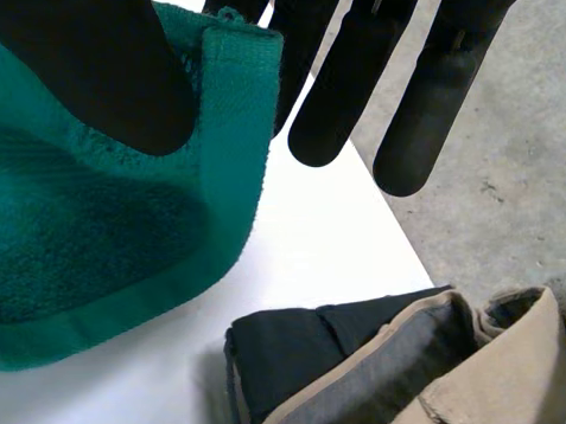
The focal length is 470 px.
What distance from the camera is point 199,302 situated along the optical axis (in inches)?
9.70

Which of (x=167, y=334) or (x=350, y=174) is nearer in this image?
(x=167, y=334)

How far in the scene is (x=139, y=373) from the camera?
7.91 inches

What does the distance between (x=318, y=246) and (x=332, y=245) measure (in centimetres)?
2.5

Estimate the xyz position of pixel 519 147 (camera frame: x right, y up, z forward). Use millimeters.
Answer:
(245, 68, 495)

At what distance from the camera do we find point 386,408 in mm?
197

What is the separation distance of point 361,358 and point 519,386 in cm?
6.4

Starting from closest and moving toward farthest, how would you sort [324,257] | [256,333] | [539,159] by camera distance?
[256,333] → [324,257] → [539,159]

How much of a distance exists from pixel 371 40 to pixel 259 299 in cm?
19.1

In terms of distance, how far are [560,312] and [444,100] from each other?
0.408 feet

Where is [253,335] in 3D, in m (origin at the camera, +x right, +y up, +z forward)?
(-0.012, -0.050, 0.192)

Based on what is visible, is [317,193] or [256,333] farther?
[317,193]

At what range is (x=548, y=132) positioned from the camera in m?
0.478

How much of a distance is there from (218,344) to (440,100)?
0.170m

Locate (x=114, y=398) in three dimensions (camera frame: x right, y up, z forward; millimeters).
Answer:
(-68, -75, 188)

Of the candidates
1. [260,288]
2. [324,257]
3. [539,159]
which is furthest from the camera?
[539,159]

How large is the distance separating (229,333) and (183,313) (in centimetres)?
4.8

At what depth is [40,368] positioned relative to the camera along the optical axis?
6.73 inches

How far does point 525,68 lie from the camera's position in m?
0.475

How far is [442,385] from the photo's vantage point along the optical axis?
0.142 m

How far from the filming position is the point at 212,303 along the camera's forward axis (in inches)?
9.99

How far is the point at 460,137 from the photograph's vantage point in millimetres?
519

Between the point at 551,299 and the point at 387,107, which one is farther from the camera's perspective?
the point at 387,107
